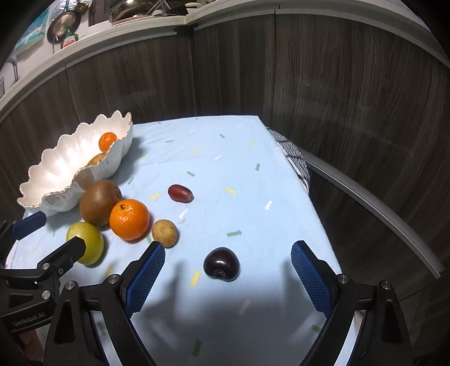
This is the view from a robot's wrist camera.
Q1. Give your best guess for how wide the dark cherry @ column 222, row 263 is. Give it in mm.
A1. 29 mm.

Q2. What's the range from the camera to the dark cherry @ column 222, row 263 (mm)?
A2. 127 mm.

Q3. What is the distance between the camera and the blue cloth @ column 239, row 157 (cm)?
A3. 26.2 cm.

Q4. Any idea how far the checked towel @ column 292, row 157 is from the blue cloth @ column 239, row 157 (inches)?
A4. 3.4 in.

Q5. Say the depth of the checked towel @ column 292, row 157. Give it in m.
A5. 0.263 m.

